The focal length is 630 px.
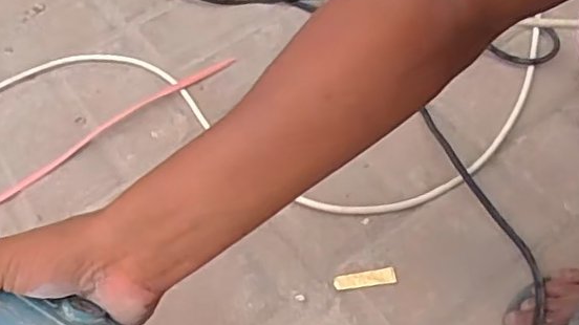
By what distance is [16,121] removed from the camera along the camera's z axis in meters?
0.731

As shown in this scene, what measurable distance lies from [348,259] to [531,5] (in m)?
0.329

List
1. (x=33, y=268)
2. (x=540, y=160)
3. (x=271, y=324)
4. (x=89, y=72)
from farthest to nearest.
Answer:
(x=89, y=72)
(x=540, y=160)
(x=271, y=324)
(x=33, y=268)

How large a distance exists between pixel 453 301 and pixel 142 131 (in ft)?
1.241

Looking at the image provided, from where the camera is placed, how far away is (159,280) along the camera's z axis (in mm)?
345

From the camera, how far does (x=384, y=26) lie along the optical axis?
356mm

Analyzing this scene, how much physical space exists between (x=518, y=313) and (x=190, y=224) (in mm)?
343

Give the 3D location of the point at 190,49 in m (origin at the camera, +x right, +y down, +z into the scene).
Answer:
(-0.125, -0.140, 0.782)

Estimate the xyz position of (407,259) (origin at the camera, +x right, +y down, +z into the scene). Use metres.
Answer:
(0.112, 0.093, 0.602)

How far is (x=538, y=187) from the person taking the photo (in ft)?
2.124

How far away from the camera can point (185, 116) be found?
28.27 inches

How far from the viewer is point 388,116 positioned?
0.374m

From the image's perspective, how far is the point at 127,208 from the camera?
1.103 feet

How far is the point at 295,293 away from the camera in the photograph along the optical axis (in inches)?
23.17

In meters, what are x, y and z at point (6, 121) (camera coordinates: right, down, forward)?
(-0.335, -0.049, 0.731)

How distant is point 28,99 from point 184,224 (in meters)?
0.500

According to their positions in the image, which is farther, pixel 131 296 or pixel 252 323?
pixel 252 323

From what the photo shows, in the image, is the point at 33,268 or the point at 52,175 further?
the point at 52,175

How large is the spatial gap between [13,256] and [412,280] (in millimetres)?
380

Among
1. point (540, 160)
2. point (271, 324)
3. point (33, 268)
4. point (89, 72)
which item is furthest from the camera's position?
point (89, 72)

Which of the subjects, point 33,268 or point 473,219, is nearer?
point 33,268

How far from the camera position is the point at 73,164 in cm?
68.3

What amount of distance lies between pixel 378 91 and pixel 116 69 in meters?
0.492
